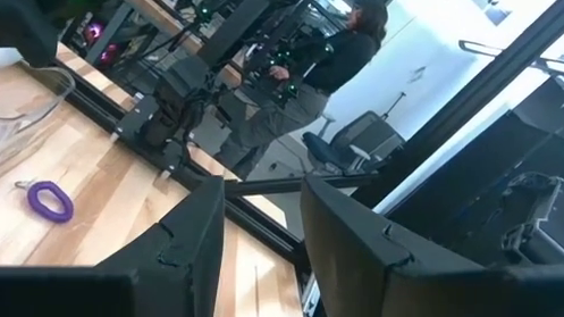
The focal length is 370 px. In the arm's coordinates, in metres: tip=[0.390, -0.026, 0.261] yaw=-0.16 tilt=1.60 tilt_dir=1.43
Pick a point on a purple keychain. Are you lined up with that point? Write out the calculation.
Purple keychain: at (41, 185)
Where the gripper would land, going straight down: below the image
Gap right in the image: about -0.103 m
Gap up in the image: about 0.291 m
Image right, in the arm's axes = (cos(yaw), sin(yaw)) = (cos(-0.16), sin(-0.16)) = (0.987, -0.159)
Image up, in the arm's axes = (-sin(yaw), cos(yaw)) = (0.159, 0.987)
Move = gap right * image right + gap up * image up = -0.103 * (0.987, -0.159) + 0.291 * (0.159, 0.987) = (-0.055, 0.304) m
Target = tip + move = (0.390, -0.026) + (-0.055, 0.304) = (0.335, 0.278) m
Distance to move = sqrt((-0.055)^2 + 0.304^2) = 0.309 m
Lined up (within 0.02 m)? 0.309 >= 0.02, so no
